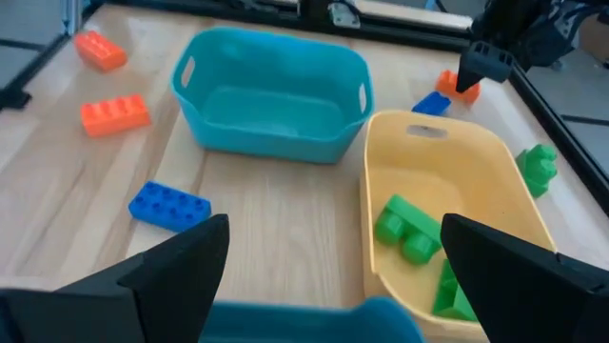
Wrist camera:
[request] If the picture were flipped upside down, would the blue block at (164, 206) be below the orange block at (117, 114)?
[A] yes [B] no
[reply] B
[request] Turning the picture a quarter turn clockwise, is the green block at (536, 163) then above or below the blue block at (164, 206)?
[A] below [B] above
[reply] A
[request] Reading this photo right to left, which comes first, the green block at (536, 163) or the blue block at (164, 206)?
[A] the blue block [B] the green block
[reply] B
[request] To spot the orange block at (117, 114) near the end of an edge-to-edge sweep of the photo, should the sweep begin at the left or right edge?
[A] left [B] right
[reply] B
